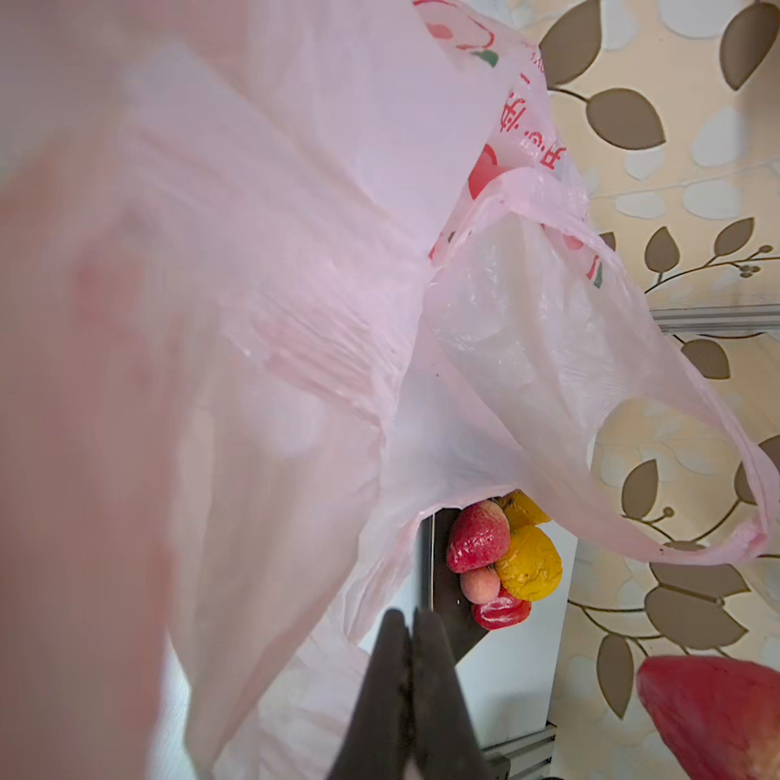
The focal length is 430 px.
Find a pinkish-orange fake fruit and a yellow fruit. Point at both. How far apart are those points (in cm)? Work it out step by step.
Pinkish-orange fake fruit: pixel (742, 721), depth ≈ 16.1 cm
Yellow fruit: pixel (530, 567), depth ≈ 41.5 cm
Difference across the image ≈ 4.5 cm
Depth difference = 41.5 − 16.1 = 25.4 cm
Straight-line distance = √(difference across the image² + depth difference²) = √(4.5² + 25.4²) = 25.8 cm
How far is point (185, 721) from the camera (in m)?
0.22
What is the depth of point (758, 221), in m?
0.63
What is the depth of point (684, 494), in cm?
76.0
